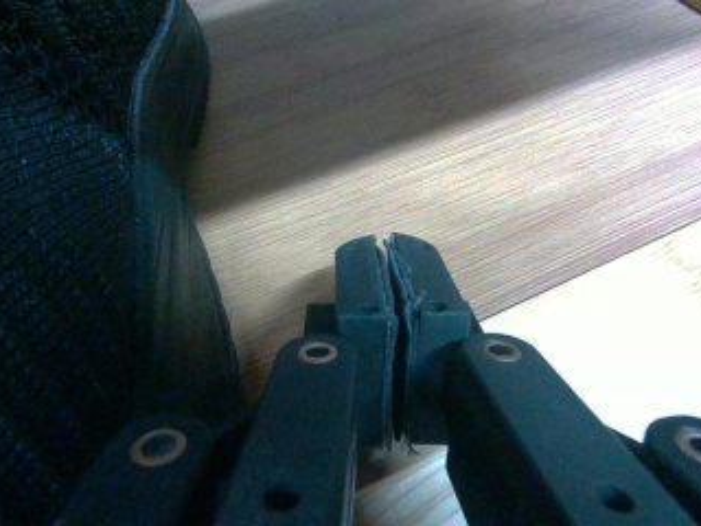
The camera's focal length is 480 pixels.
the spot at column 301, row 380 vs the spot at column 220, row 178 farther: the spot at column 220, row 178
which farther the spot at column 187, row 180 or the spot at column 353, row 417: the spot at column 187, row 180
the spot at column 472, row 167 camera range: 0.138 m
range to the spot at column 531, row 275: 0.119 m
